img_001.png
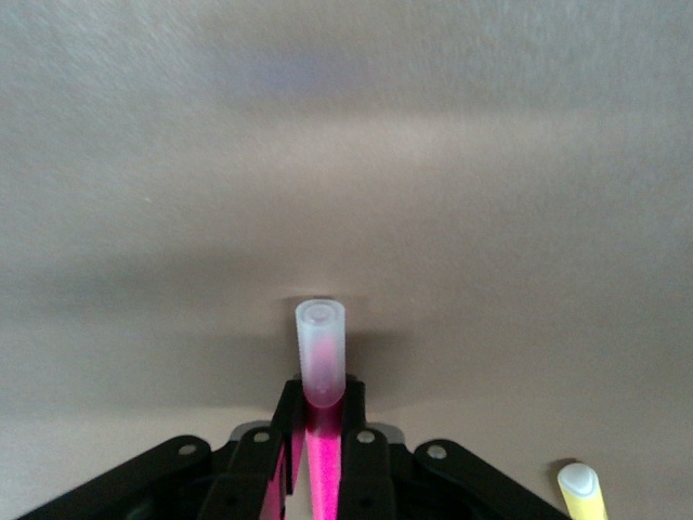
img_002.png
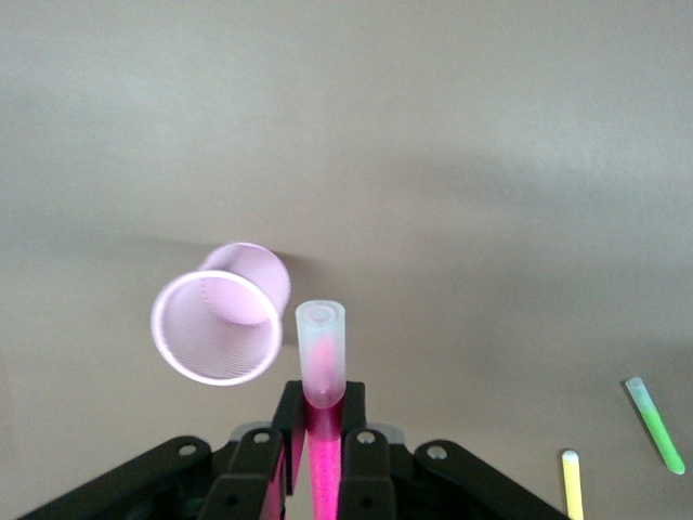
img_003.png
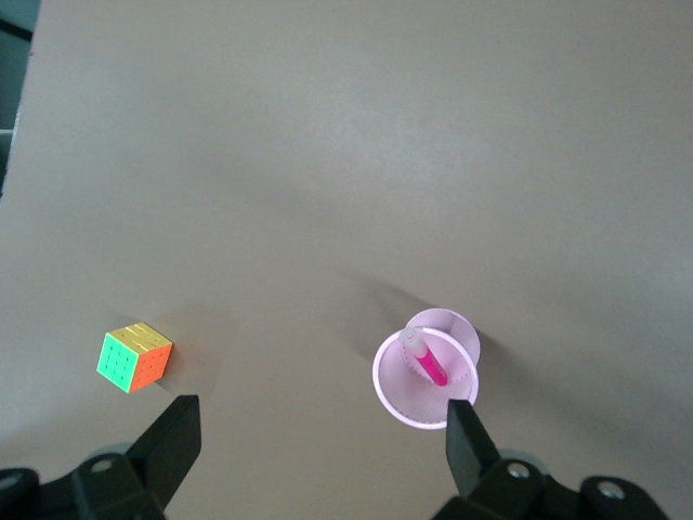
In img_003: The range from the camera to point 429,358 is 37.4 cm.
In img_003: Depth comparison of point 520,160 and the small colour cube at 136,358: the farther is the small colour cube at 136,358.
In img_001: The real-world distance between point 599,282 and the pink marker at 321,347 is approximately 9.3 cm.
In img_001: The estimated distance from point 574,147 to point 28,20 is 14.2 cm.
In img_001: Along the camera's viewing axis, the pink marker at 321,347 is 13.4 cm out.
